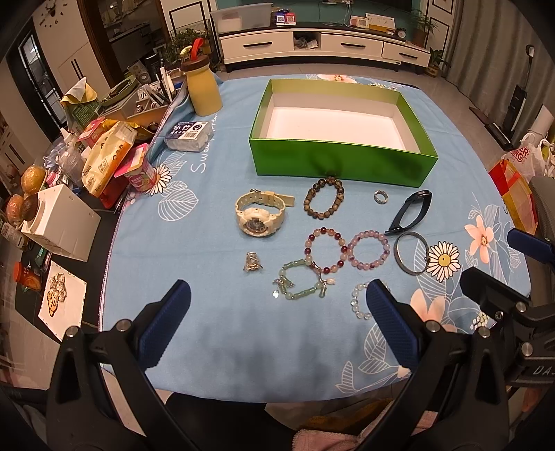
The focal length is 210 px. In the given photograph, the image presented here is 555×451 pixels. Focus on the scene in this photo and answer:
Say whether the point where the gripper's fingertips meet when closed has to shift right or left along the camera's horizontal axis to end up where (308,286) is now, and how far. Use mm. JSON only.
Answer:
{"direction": "right", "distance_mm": 37}

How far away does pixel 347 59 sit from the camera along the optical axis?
1.501m

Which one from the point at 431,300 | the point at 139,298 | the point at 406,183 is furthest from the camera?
the point at 406,183

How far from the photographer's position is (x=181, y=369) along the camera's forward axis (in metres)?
0.197

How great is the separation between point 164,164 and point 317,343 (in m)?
0.393

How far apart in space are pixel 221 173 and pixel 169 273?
180mm

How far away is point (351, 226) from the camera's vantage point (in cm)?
27.8

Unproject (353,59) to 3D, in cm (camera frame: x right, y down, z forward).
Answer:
(72.2, -151.2, 149.7)

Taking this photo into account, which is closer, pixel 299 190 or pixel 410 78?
pixel 299 190

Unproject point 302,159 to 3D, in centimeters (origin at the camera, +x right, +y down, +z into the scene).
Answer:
(3.6, -8.4, 29.0)

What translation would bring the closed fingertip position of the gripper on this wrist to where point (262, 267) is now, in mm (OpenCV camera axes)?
(-18, 24, 128)

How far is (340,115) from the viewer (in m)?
0.398

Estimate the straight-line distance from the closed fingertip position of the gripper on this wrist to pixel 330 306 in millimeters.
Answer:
134

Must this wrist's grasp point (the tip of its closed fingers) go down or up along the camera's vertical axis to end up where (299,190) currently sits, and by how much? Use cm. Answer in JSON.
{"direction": "up", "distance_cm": 7.7}

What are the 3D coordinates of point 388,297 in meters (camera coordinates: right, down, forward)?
(0.054, 0.037, 0.088)

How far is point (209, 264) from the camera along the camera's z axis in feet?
0.870

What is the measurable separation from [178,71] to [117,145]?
317 millimetres

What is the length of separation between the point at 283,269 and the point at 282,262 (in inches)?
0.40

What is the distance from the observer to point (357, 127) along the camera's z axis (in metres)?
0.377

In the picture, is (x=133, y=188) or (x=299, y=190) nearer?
(x=299, y=190)

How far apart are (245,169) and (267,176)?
4.1 cm

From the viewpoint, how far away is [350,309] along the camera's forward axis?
22.5 centimetres

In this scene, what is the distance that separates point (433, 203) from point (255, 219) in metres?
0.290

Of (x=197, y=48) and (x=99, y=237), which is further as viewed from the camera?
(x=197, y=48)

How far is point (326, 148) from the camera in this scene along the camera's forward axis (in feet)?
0.870

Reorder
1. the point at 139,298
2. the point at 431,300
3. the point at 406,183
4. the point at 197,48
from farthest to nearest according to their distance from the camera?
the point at 197,48, the point at 406,183, the point at 139,298, the point at 431,300

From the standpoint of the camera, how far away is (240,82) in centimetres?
50.7
